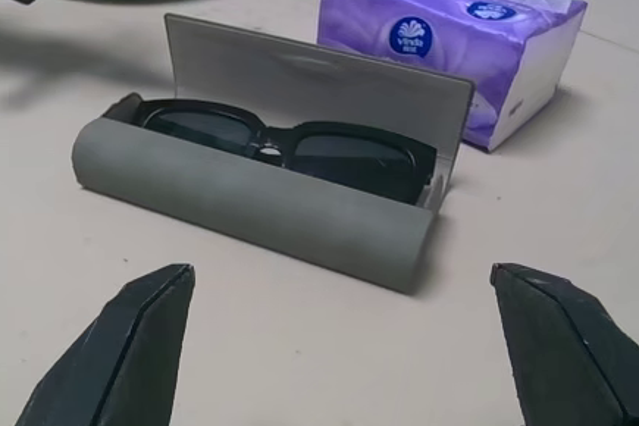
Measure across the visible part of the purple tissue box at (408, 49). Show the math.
True size ≈ 13.9 cm
Edge pixels: (319, 31), (558, 80)
Apparent size = √((558 − 319)² + (80 − 31)²) = 244 px
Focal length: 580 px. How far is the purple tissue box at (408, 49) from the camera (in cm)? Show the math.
Distance from the camera = focal length × true size / apparent size = 580 × 13.9 / 244 = 33.0 cm
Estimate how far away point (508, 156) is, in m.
0.30
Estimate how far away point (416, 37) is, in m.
0.30
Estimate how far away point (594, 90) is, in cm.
38.0
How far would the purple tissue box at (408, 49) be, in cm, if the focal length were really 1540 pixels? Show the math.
Distance from the camera = focal length × true size / apparent size = 1540 × 13.9 / 244 = 87.7 cm
